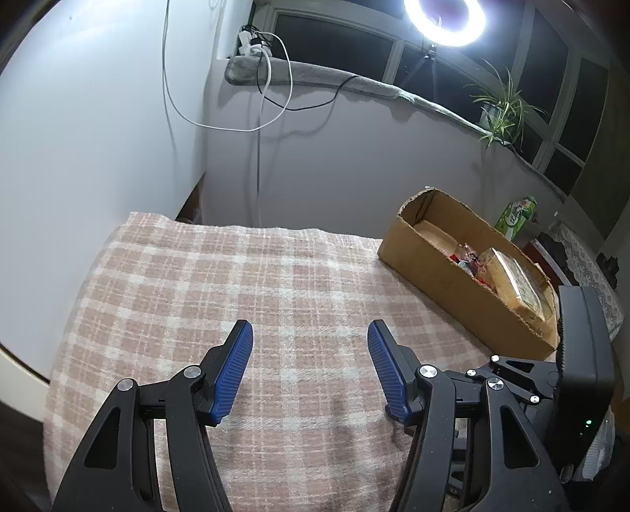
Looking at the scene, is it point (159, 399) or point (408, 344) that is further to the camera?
point (408, 344)

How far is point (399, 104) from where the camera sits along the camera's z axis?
19.68 inches

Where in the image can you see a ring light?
(449, 19)

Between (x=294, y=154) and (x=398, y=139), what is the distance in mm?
289

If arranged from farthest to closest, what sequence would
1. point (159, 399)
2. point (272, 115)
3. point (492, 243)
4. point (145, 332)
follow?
1. point (272, 115)
2. point (492, 243)
3. point (145, 332)
4. point (159, 399)

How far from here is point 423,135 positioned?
21.95 inches

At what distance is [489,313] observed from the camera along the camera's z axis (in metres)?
0.193

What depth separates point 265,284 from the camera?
0.220 m

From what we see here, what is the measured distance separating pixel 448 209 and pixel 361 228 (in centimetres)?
45.4

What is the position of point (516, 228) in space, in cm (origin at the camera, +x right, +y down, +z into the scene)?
(81.4, -13.4, 69.2)

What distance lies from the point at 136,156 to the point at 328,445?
0.386m

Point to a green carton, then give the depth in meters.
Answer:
(516, 217), 0.691 meters

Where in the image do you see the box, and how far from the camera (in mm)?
(433, 271), 226 mm

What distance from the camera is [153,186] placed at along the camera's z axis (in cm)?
31.8

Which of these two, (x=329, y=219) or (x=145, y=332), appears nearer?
(x=145, y=332)

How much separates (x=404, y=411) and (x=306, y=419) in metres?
0.106

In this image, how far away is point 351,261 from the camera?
26.5 cm

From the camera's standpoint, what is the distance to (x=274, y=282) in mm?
224

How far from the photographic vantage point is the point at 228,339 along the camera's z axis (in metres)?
0.098

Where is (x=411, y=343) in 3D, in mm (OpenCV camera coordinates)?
(95, 77, 205)

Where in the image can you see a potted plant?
(500, 106)
